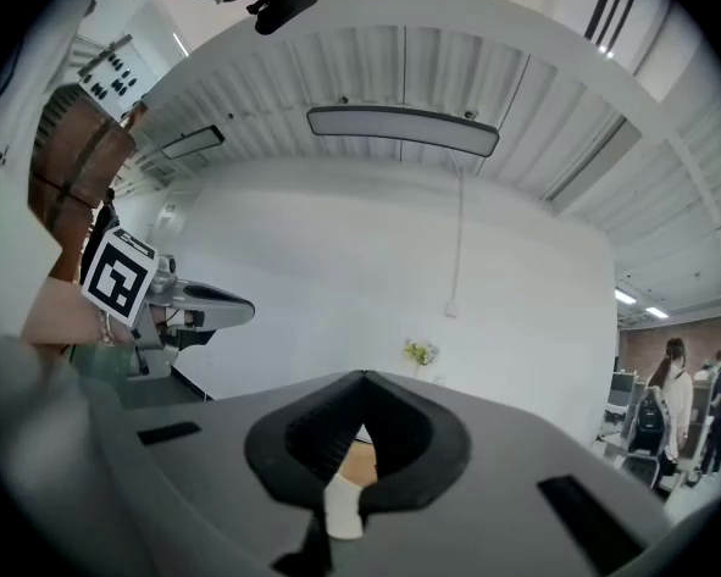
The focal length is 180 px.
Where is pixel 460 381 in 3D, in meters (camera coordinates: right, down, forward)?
(0.657, 0.619, 1.056)

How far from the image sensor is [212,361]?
1.29 m

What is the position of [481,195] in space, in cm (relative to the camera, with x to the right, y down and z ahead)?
(104.4, -80.3, 131.3)

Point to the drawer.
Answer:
[359, 461]

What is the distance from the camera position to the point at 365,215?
4.551 ft

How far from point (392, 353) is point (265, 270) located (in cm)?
115.1

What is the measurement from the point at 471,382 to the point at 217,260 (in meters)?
2.31

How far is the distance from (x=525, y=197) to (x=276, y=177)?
245.8 cm

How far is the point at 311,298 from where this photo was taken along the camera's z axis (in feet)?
4.25

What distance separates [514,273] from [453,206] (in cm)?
71.7

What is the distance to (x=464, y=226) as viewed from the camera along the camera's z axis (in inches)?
50.11

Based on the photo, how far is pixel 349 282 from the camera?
50.64 inches

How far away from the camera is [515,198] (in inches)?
50.15

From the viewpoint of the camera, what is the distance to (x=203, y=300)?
0.17 m

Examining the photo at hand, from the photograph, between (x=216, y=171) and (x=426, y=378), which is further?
(x=216, y=171)

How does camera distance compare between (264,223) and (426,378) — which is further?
(264,223)

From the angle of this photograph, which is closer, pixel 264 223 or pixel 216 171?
pixel 264 223

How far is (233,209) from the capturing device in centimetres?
160.2
